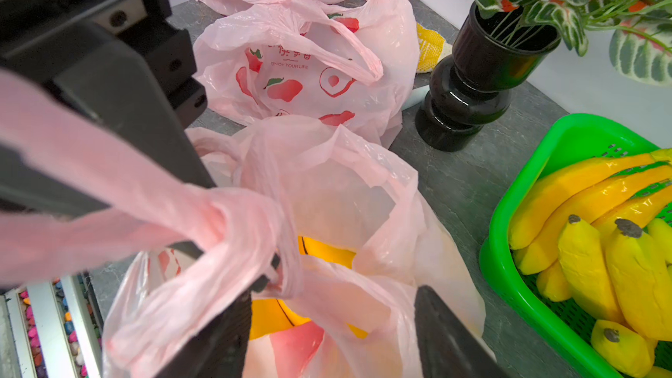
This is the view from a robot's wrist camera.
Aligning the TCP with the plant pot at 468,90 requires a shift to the right.
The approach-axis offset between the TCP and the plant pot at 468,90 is 0.255 metres.
